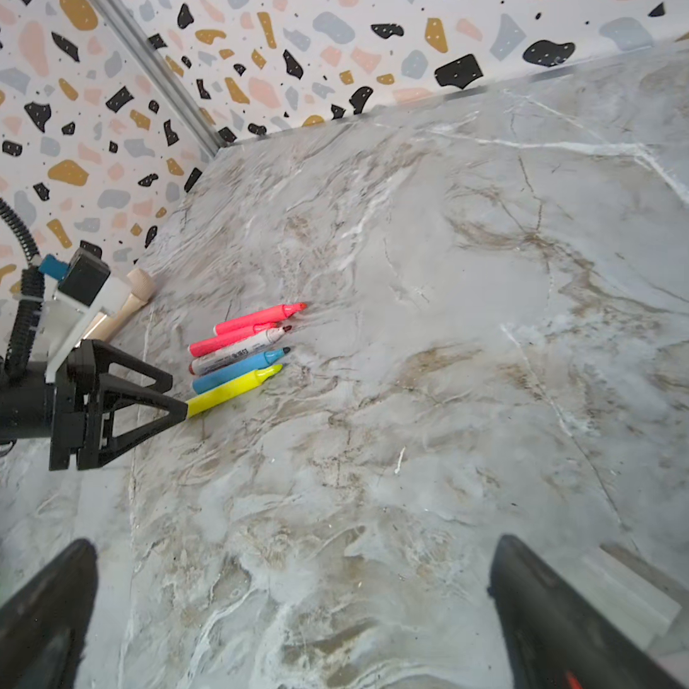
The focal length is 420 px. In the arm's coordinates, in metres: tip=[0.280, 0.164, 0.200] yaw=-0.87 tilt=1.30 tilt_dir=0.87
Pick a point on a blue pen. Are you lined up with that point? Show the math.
Blue pen: at (264, 358)
Spot straight below the gripper: (494, 677)
Error right in the image ≈ -0.139 m
Error up in the image ≈ 0.234 m
Image right, in the arm's axes = (cos(yaw), sin(yaw)) = (cos(-0.87), sin(-0.87)) = (0.645, -0.764)
Image up, in the arm's axes = (-sin(yaw), cos(yaw)) = (0.764, 0.645)
Move = error right * image right + error up * image up = -0.139 * (0.645, -0.764) + 0.234 * (0.764, 0.645) = (0.089, 0.257) m
Target = tip + move = (0.280, 0.164) + (0.089, 0.257) = (0.369, 0.421) m
Length of the move = sqrt(0.089^2 + 0.257^2) = 0.272 m
Lined up (within 0.02 m)? 0.272 >= 0.02, so no
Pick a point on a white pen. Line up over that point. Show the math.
White pen: at (205, 364)
Spot straight below the gripper: (494, 677)
Error right in the image ≈ -0.216 m
Error up in the image ≈ 0.260 m
Image right, in the arm's axes = (cos(yaw), sin(yaw)) = (cos(-0.87), sin(-0.87)) = (0.645, -0.764)
Image up, in the arm's axes = (-sin(yaw), cos(yaw)) = (0.764, 0.645)
Move = error right * image right + error up * image up = -0.216 * (0.645, -0.764) + 0.260 * (0.764, 0.645) = (0.059, 0.333) m
Target = tip + move = (0.280, 0.164) + (0.059, 0.333) = (0.339, 0.497) m
Length of the move = sqrt(0.059^2 + 0.333^2) = 0.338 m
Lined up already (within 0.02 m)? 0.338 >= 0.02, so no
